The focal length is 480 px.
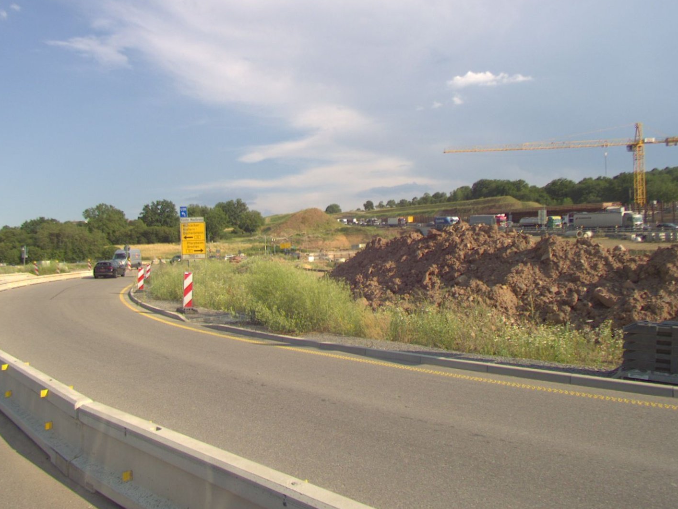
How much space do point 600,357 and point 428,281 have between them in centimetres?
739

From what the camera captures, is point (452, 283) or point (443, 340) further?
point (452, 283)

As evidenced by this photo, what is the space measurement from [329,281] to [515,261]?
6.37m

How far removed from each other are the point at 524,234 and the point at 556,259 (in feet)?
12.5

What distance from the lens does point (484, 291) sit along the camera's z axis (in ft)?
41.0

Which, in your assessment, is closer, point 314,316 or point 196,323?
point 314,316

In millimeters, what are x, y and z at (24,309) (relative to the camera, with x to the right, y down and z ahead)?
(-10797, 1841, 15406)

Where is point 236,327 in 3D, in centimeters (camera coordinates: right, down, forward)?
(-242, 166, 1105)

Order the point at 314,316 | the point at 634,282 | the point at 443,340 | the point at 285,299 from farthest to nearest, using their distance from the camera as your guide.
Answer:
the point at 634,282 → the point at 285,299 → the point at 314,316 → the point at 443,340

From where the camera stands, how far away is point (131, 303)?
18427 mm

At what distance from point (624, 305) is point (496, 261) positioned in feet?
15.0

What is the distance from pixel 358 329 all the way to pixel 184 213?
31.5 meters

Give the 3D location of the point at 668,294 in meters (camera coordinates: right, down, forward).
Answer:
(6.73, 0.80, 10.63)

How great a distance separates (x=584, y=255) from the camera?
13.1 meters

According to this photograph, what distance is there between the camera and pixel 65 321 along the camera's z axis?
40.1 feet

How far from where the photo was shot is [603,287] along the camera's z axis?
1167cm

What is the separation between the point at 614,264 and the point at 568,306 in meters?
2.07

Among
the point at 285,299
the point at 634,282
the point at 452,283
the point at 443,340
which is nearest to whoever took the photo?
the point at 443,340

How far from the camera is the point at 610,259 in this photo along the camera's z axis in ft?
41.9

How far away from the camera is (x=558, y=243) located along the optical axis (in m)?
13.6

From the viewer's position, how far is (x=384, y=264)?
21384 mm

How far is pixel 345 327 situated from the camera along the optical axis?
9.94m

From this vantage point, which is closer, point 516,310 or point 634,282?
point 634,282
